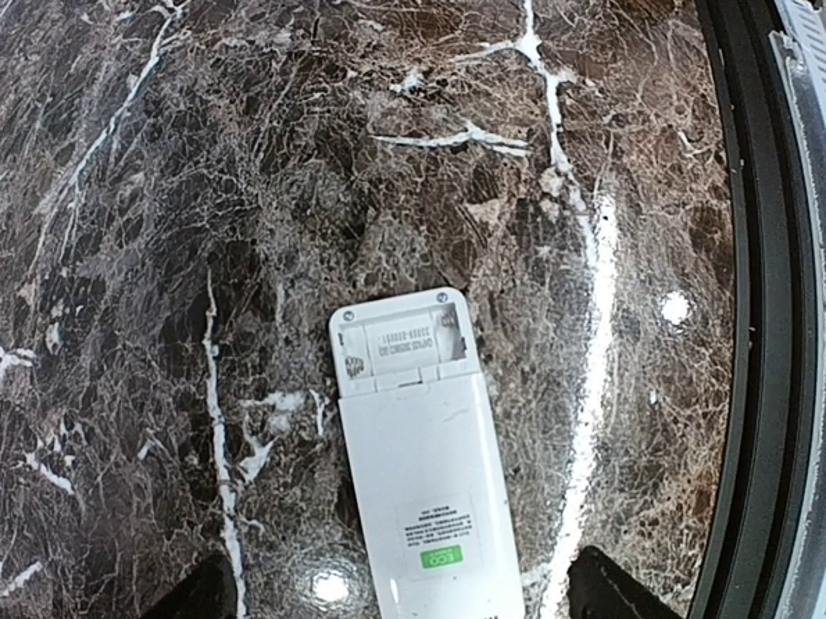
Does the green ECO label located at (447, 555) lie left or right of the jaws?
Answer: right
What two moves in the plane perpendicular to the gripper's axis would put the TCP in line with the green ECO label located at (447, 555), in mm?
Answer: right 17 mm and down 57 mm
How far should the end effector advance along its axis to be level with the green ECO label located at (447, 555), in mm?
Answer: around 52 mm
